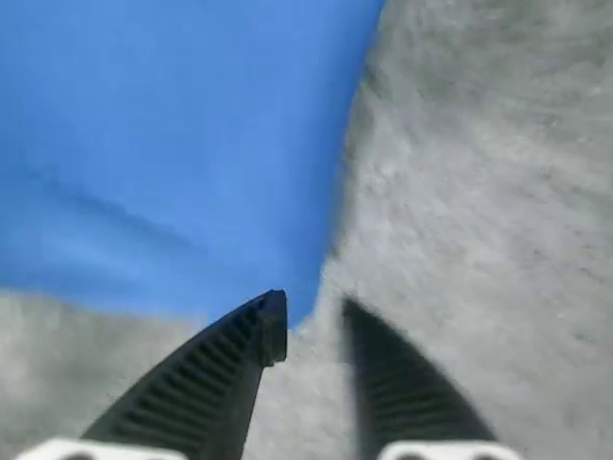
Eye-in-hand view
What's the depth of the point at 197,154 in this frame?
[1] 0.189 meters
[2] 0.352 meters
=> 1
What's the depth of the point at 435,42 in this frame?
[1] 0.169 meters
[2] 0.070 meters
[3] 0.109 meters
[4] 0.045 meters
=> 1
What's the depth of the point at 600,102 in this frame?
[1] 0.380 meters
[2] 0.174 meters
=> 2
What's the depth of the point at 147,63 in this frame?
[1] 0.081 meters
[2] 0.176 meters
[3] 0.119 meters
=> 2
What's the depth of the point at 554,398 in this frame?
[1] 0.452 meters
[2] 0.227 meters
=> 2
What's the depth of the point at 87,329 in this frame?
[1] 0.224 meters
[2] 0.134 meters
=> 1
